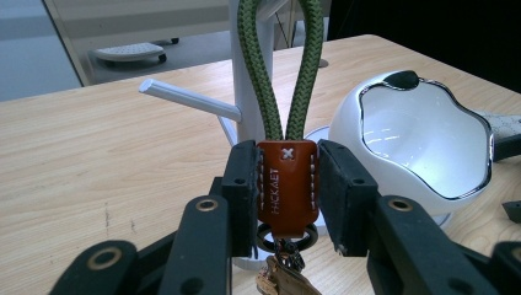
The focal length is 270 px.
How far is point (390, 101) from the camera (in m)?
0.26
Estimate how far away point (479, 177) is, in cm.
20.9
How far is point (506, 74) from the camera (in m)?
0.90
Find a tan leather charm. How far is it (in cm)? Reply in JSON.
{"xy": [288, 165], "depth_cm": 9.4}
